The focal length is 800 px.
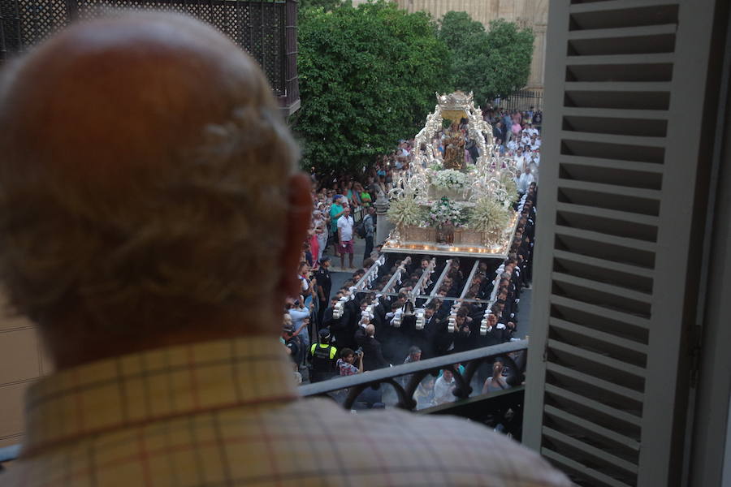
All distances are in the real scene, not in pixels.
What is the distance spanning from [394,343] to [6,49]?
5694 mm

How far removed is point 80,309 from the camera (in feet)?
2.47

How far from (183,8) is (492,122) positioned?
3287cm

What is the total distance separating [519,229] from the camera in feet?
59.9

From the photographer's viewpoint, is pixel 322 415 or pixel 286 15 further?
pixel 286 15

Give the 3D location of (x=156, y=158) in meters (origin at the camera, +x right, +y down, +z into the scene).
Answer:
(-0.18, -0.07, 0.70)

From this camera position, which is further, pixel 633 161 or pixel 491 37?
pixel 491 37

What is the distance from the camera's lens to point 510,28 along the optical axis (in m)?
47.6

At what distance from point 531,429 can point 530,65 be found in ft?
175

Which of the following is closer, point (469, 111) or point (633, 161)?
point (633, 161)

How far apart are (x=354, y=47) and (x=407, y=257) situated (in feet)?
35.3

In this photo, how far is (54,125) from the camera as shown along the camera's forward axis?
2.29ft

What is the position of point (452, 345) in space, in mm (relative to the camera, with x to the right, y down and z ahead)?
(1116, 1316, 10312)

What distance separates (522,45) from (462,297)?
39.1m

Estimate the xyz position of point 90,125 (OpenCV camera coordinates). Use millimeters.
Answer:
(-237, -102, 688)

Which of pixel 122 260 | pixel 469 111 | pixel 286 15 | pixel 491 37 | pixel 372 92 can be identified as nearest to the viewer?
pixel 122 260

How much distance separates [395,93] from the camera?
87.0 feet

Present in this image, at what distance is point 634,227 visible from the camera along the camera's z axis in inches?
83.4

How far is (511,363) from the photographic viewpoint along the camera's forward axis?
2.88 meters

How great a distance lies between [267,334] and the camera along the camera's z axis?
82 cm

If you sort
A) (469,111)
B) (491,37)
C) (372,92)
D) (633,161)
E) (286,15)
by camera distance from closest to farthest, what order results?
(633,161), (286,15), (469,111), (372,92), (491,37)

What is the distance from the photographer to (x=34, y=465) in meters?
0.75

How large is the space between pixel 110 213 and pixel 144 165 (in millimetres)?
52
